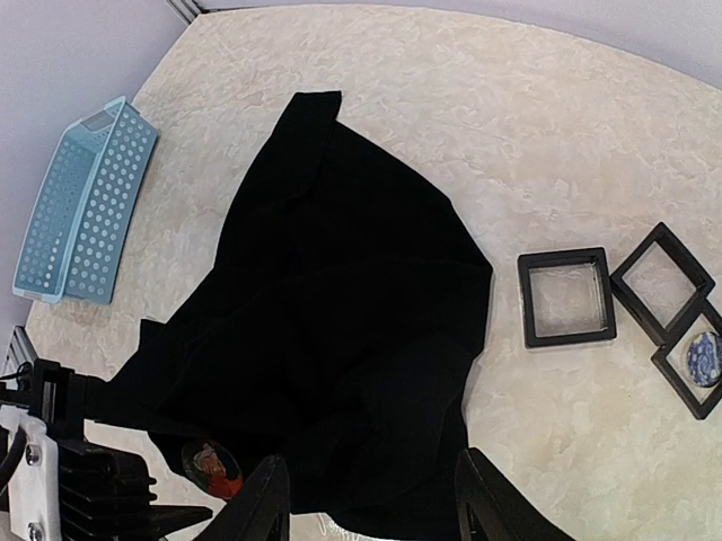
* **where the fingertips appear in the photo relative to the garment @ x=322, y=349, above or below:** below
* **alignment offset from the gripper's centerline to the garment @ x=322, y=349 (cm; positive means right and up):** [-3.0, -7.3]
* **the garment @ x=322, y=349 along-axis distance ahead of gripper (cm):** 15.4
